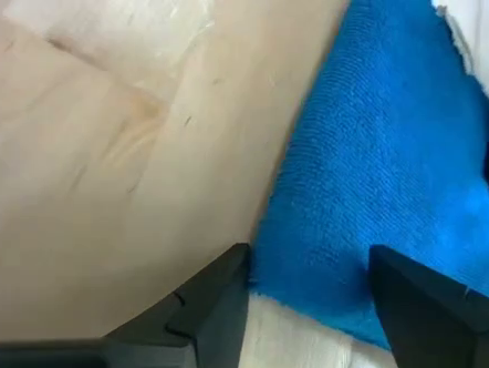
Prompt: I need the distance between the fingertips and the blue cloth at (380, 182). Measure in centimetres. A rough figure will do. Digits only.
Response: 4

